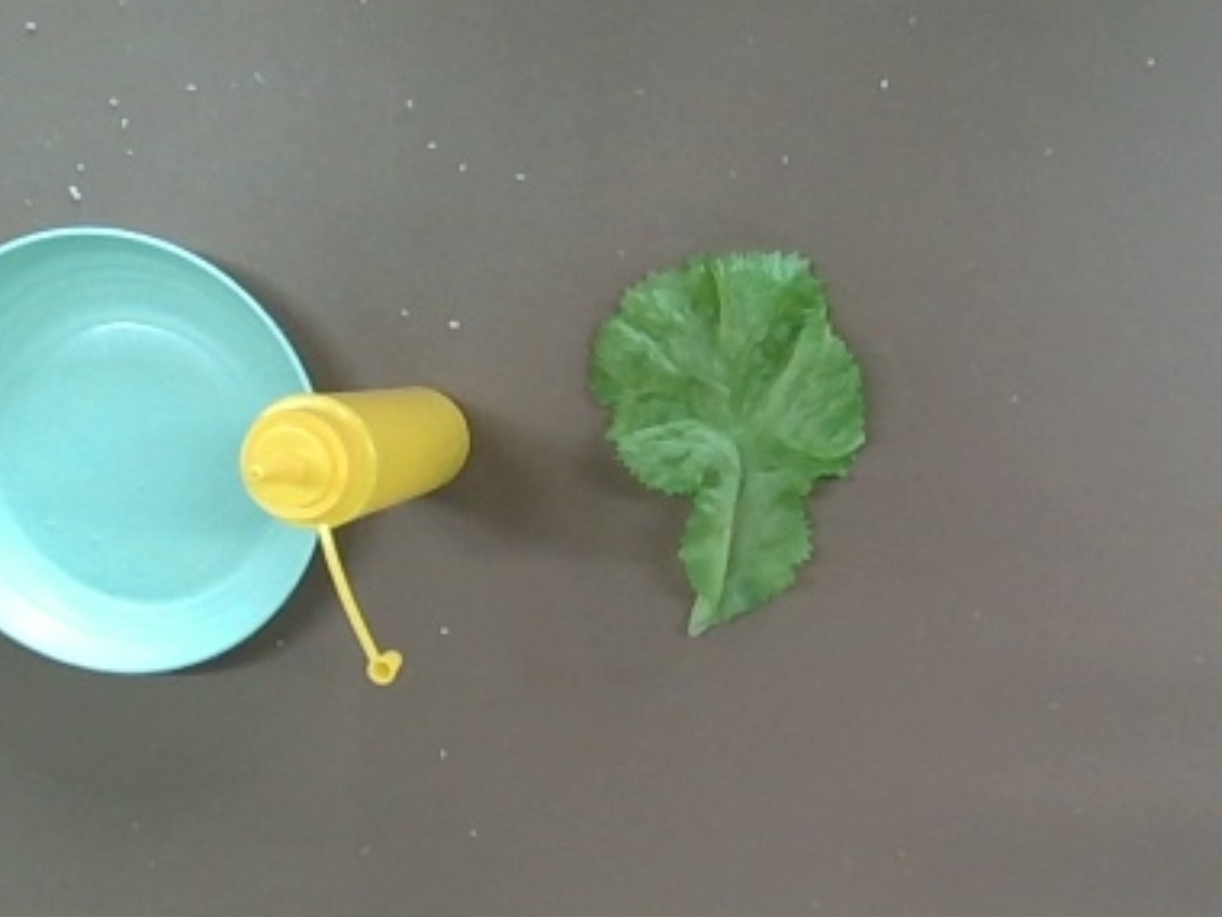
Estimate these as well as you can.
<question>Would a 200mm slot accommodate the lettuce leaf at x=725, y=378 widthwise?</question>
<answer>Yes.</answer>
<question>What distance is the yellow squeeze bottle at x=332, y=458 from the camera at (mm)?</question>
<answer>418mm.</answer>
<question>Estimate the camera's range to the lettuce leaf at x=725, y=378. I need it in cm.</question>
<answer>55.1cm.</answer>
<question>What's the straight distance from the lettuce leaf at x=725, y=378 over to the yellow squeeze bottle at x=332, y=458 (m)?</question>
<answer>0.192m.</answer>
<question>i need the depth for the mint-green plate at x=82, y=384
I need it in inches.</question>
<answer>22.3in.</answer>
